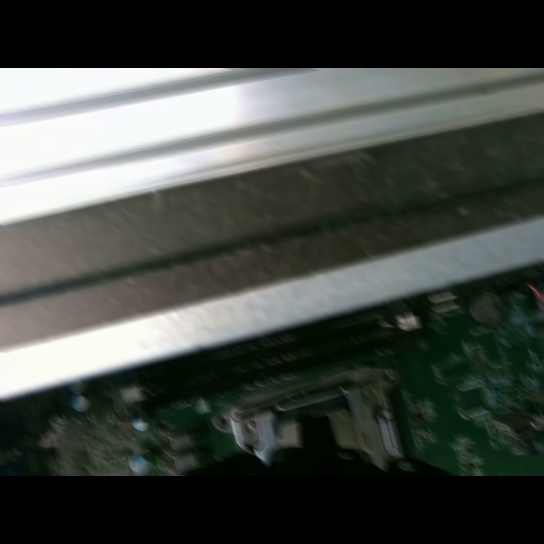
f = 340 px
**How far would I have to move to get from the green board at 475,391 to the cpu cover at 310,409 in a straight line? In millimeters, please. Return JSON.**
{"answer_mm": 98}

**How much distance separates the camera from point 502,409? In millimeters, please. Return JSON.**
{"answer_mm": 193}

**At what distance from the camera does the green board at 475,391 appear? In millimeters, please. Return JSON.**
{"answer_mm": 193}

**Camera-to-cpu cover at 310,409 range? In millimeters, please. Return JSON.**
{"answer_mm": 180}

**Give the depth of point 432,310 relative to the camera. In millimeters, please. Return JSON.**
{"answer_mm": 195}

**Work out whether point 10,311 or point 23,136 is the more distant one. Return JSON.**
{"answer": "point 23,136"}

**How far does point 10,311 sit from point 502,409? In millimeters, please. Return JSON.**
{"answer_mm": 237}

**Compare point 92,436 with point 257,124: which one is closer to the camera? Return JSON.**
{"answer": "point 92,436"}

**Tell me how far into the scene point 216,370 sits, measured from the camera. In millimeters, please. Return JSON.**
{"answer_mm": 181}

